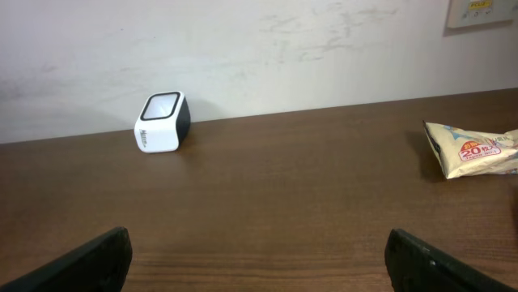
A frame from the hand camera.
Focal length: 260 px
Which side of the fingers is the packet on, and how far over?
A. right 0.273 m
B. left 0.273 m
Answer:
A. right 0.273 m
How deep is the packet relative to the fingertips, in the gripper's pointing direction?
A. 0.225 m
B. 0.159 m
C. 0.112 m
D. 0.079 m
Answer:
A. 0.225 m
